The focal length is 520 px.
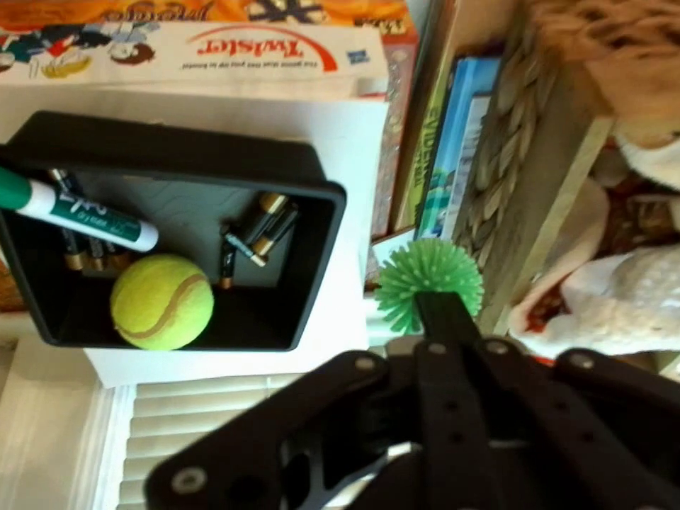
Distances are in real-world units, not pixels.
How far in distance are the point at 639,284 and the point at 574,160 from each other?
0.09 meters

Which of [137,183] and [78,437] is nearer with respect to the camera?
[137,183]

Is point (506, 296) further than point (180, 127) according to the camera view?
Yes

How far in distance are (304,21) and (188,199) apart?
0.14 metres

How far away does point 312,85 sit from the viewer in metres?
0.28

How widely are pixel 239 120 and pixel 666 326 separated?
26.4cm

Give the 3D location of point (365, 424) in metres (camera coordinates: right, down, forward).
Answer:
(0.006, 0.040, 0.121)

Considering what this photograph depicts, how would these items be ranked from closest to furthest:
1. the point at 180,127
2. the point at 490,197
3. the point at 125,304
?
the point at 180,127, the point at 125,304, the point at 490,197

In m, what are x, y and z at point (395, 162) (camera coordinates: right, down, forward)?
(0.043, -0.072, 0.402)

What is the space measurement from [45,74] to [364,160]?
175 mm

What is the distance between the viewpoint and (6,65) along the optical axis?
0.27 metres

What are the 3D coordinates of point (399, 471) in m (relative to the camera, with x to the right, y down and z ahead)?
(0.010, 0.038, 0.090)

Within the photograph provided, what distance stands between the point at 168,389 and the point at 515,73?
0.41m

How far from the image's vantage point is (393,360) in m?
0.13

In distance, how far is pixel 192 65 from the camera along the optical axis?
0.921ft

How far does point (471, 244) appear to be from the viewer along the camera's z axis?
409mm

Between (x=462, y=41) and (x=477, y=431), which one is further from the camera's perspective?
(x=462, y=41)

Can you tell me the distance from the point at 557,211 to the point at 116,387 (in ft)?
1.34

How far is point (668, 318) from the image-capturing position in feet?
0.95

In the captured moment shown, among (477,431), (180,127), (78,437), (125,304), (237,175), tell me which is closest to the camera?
(477,431)

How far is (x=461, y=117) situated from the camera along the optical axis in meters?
0.37

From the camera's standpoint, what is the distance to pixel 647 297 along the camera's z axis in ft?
0.94

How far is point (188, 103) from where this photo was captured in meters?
0.27
